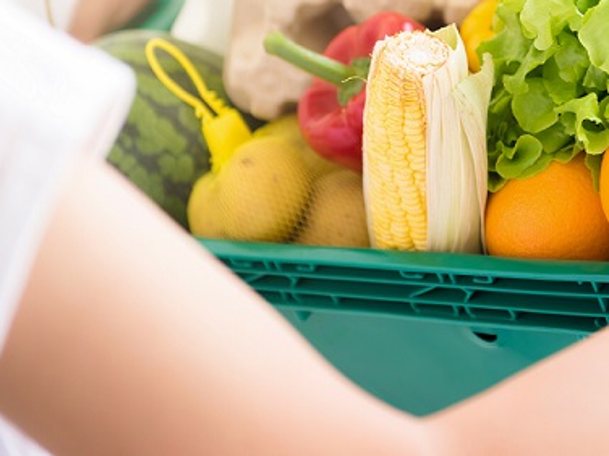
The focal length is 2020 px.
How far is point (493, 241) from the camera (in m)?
1.010
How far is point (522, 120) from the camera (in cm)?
99.9
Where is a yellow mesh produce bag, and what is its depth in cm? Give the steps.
Position in the image: (264, 177)
Edges: (146, 55), (363, 246)
Size in pixels = sqrt((363 - 146)^2 + (246 - 55)^2) = 289 px
Real size ≈ 15.6 cm
Distance = focal length * real size / size in pixels = 2020 * 15.6 / 289 = 109.0 cm
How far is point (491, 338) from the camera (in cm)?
101.6
